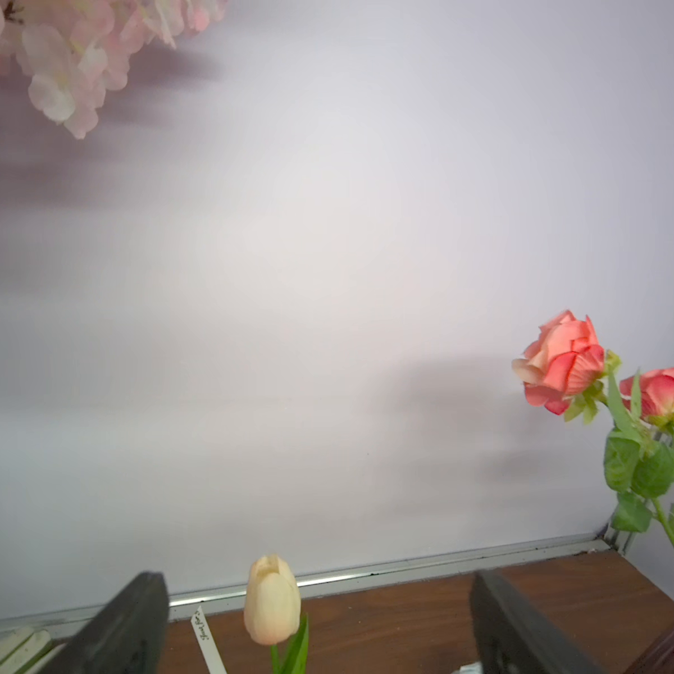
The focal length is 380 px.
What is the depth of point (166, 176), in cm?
36.0
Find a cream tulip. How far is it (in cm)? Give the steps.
Pixel: (274, 602)
Opposite edges: (245, 599), (300, 599)
Size in pixels = 300 - 245 = 55 px
Physical size ≈ 3.2 cm
Depth = focal length × physical size / size in pixels = 380 × 3.2 / 55 = 22.1 cm
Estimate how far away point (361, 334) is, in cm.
46.8
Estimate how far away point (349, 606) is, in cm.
54.9
